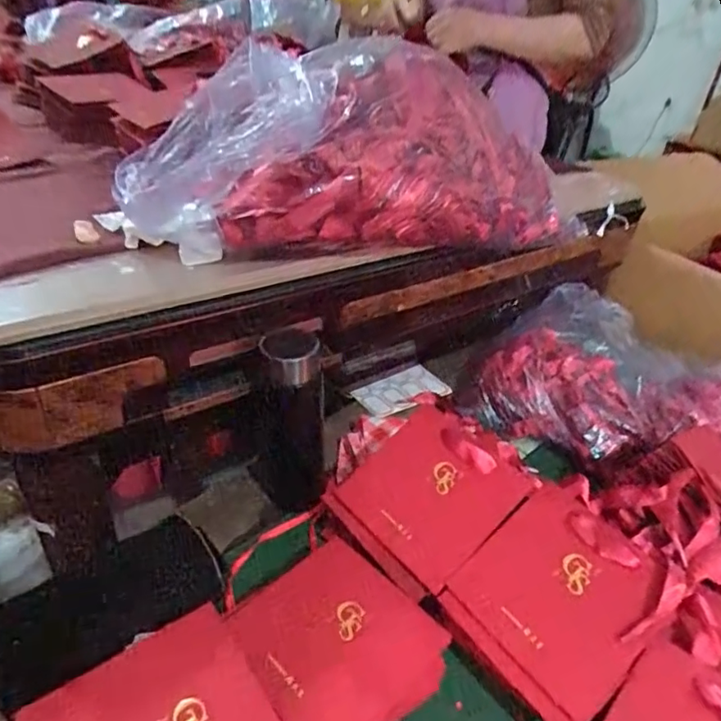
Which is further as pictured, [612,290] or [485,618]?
[612,290]

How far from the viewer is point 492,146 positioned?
1.936 feet

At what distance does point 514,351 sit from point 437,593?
1.127ft

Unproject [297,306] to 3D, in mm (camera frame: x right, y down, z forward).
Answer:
(-61, -52, 538)

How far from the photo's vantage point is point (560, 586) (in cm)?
46.5

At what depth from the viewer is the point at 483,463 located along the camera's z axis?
1.754 feet

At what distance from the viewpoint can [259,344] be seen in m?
0.525

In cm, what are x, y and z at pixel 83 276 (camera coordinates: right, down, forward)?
(-24.1, -7.3, 48.0)

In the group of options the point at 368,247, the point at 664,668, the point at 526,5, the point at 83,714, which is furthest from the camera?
the point at 526,5

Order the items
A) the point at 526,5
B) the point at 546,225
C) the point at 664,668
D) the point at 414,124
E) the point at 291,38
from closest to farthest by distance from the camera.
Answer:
the point at 664,668
the point at 414,124
the point at 546,225
the point at 291,38
the point at 526,5

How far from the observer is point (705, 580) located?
0.458m

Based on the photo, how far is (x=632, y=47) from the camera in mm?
2023

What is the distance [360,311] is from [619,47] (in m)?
1.932

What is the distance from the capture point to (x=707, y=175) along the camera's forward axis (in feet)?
3.882

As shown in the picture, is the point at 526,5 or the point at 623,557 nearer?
the point at 623,557

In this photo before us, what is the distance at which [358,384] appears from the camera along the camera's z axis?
0.791 meters

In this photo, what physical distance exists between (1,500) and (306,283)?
101.0 centimetres

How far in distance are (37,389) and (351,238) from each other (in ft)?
0.981

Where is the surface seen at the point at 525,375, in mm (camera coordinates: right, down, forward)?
(214, 20, 716)

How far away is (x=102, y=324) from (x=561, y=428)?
0.544 meters

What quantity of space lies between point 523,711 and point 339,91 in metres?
0.526

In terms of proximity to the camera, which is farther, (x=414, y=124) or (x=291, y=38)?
(x=291, y=38)

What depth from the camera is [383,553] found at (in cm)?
52.0
